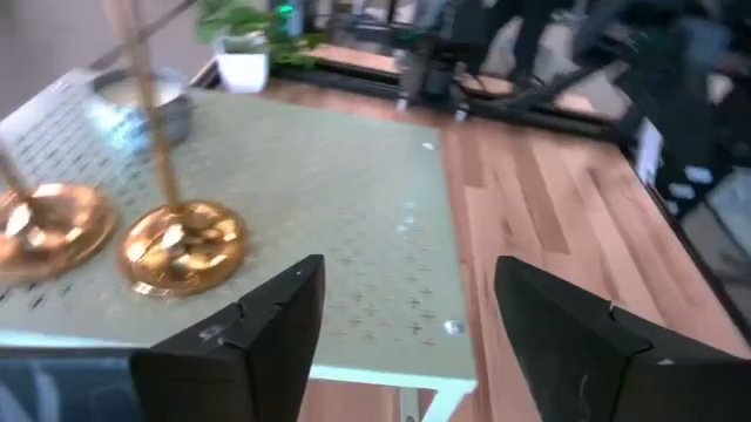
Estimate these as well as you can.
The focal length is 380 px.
### side-to-side offset of the gold holder at <183, 251> from fingertips
For the gold holder at <183, 251>: 11.3 centimetres to the left.

### What is the projected distance from the fingertips to the gold holder at <183, 251> along the approach direction?
8.4 centimetres ahead.

